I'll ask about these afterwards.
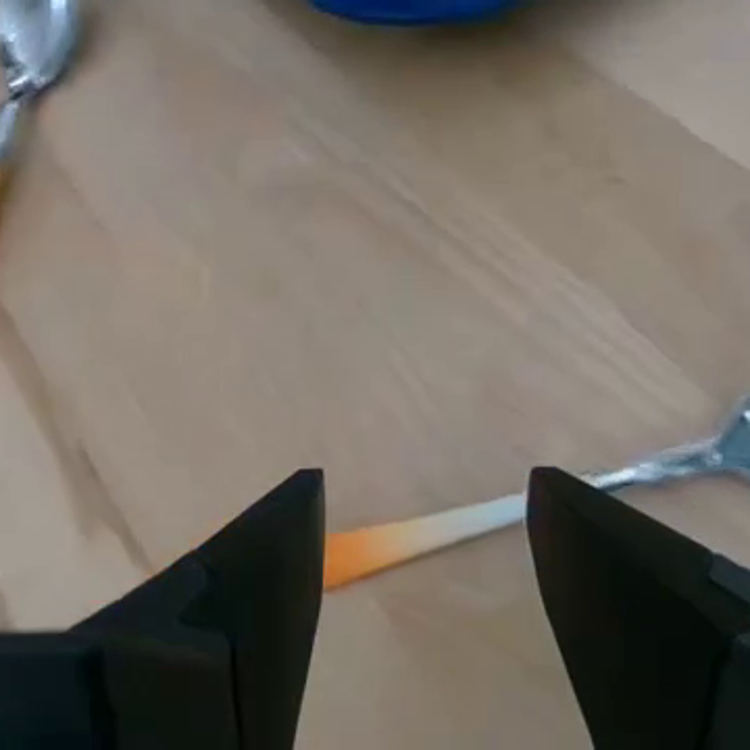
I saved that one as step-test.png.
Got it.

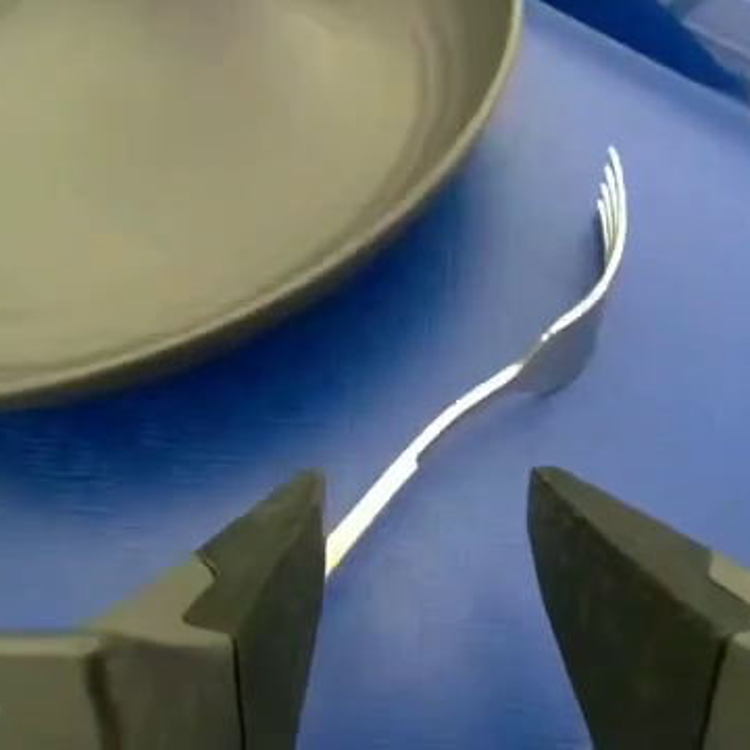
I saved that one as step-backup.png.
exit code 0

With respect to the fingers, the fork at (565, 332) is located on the right.
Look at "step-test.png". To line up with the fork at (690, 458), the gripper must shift right.
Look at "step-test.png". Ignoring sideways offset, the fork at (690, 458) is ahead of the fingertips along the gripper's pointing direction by 4.3 centimetres.
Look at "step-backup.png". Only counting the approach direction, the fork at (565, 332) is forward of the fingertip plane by 5.6 centimetres.
